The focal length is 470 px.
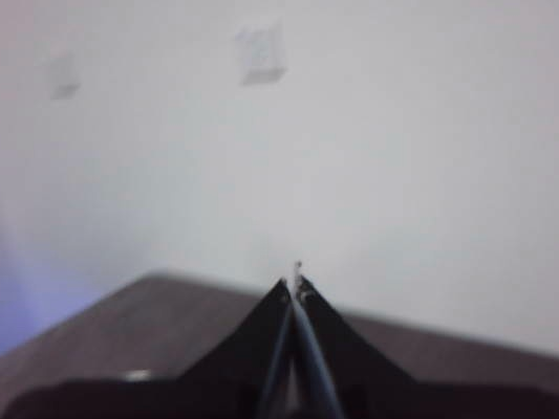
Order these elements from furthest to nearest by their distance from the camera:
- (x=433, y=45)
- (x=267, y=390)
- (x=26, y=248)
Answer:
(x=26, y=248)
(x=433, y=45)
(x=267, y=390)

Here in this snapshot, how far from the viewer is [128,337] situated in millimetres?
929

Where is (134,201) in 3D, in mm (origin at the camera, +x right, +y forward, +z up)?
(-356, 1177, 20)

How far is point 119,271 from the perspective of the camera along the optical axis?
131.3 centimetres

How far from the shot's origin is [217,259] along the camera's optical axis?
1.093 m

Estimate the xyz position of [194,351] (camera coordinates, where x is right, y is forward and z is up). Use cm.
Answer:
(-15.2, 86.2, -25.5)

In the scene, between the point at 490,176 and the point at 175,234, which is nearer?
the point at 490,176

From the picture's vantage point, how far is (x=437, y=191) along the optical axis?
763mm

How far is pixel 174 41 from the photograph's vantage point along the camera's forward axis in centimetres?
94.1

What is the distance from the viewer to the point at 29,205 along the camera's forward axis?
4.717 ft

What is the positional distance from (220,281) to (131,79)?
1.622 ft

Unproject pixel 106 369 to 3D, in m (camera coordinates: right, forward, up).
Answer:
(-0.300, 0.841, -0.277)

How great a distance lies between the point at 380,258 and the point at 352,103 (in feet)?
0.938

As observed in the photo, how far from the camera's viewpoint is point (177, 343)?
893mm

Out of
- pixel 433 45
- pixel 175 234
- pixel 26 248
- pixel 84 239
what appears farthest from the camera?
pixel 26 248

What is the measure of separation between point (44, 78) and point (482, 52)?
1024mm

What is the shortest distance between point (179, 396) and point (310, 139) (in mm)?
815

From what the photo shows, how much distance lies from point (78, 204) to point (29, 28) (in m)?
0.454

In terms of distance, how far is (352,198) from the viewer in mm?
851

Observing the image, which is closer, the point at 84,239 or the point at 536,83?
the point at 536,83

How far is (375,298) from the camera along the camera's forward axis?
0.896m

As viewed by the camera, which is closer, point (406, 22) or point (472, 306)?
point (406, 22)

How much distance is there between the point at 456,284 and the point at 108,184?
33.78 inches
